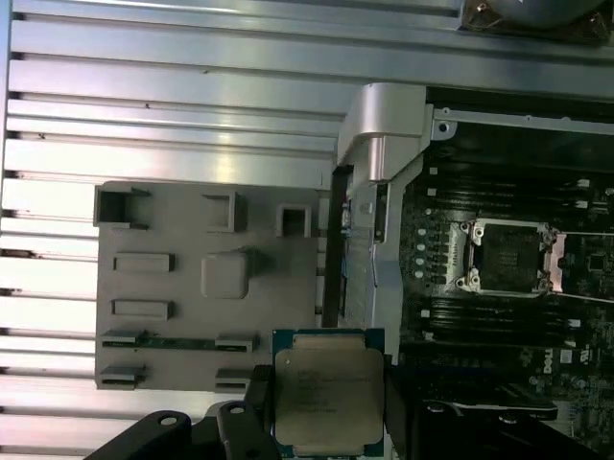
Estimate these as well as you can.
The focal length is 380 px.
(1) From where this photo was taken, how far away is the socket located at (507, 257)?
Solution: around 375 mm
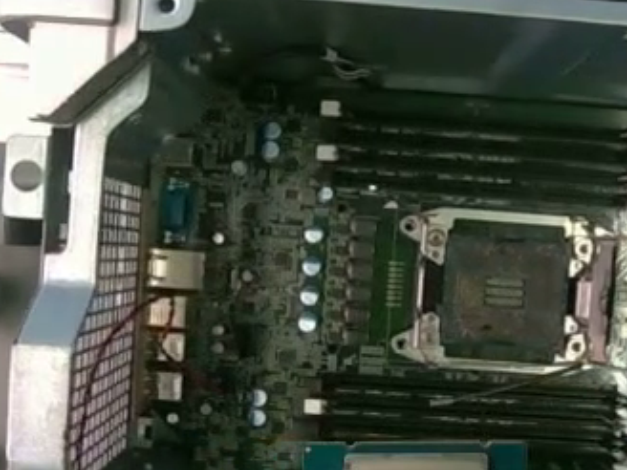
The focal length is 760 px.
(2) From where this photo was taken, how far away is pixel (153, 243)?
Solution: around 345 mm
